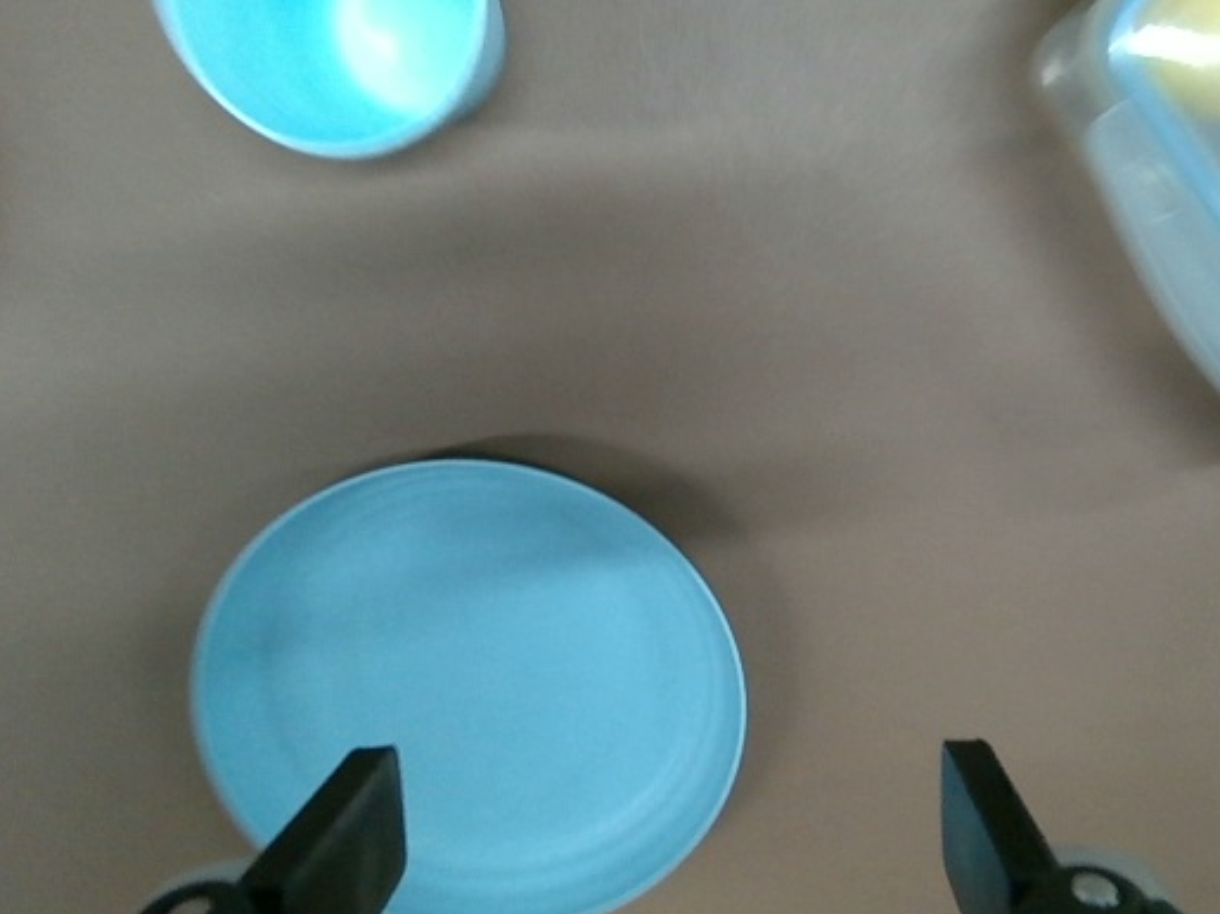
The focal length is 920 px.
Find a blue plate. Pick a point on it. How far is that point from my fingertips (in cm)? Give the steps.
Where the fingertips would meet: at (675, 754), depth: about 16.4 cm
Blue plate: at (470, 690), depth: about 35.4 cm
Ahead = object depth - fingertip depth = 35.4 - 16.4 = 19.0 cm
Right of the fingertips: about -9.2 cm
Down from the fingertips: about 4.5 cm
Total distance = sqrt(ahead^2 + right^2 + down^2) = sqrt(19.0^2 + (-9.2)^2 + 4.5^2) = 21.6 cm
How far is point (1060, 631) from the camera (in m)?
0.36
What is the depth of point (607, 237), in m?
0.32
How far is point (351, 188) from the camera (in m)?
0.31
